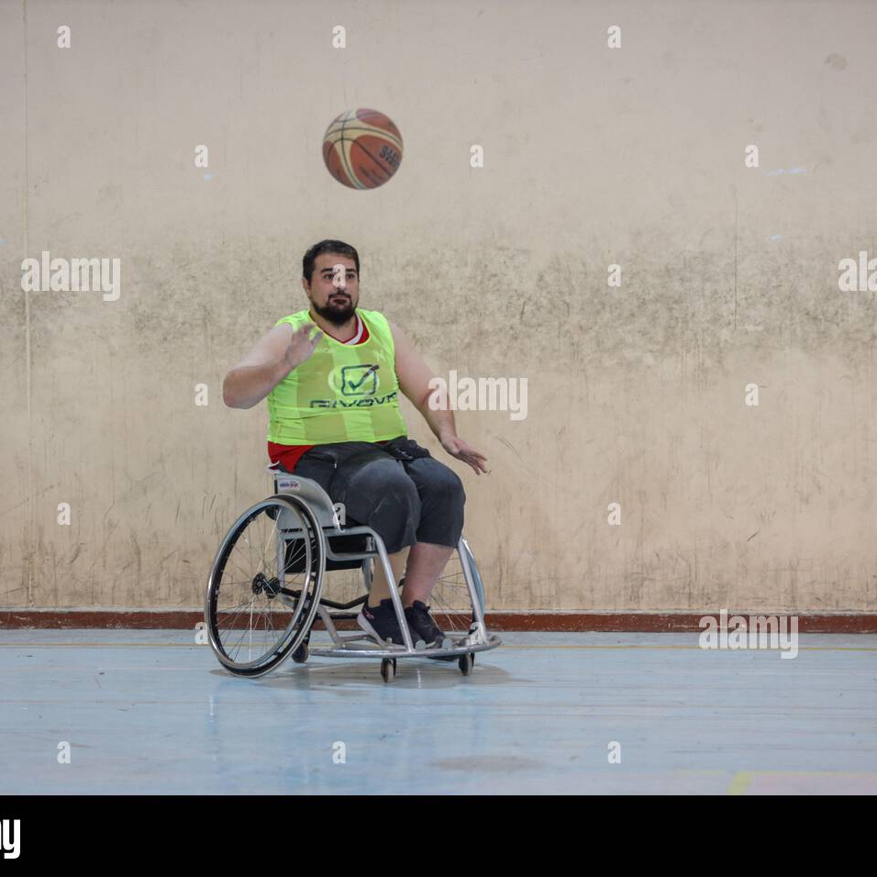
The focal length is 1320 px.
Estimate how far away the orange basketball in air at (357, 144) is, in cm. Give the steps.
Edge pixels: (362, 107), (362, 190)
Actual span ~ 27.6 cm
Span in the image = 190 - 107 = 83 px
Depth = focal length * actual span / span in the image = 1320 * 27.6 / 83 = 438.9 cm
